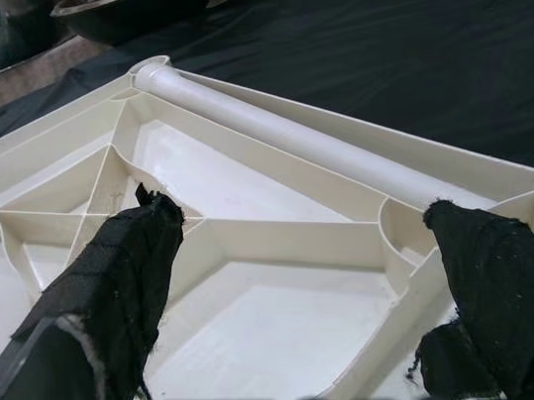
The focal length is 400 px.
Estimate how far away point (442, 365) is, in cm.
8.2
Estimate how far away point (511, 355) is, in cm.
6.9
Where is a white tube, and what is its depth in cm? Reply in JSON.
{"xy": [403, 183], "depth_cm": 22.6}
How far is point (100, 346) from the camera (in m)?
0.063
